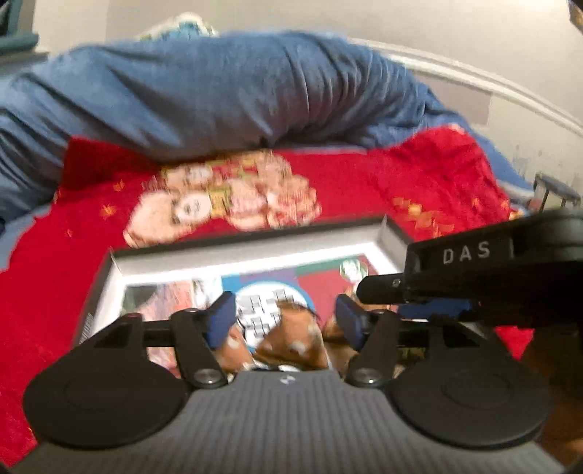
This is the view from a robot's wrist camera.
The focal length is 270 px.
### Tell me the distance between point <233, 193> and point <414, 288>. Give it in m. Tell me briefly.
It's about 0.364 m.

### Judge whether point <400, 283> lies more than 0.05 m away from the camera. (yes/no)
Yes.

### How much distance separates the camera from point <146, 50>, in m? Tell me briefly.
Its depth is about 0.402 m.

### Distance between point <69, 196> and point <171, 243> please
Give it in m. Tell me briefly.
My estimate is 0.348 m.

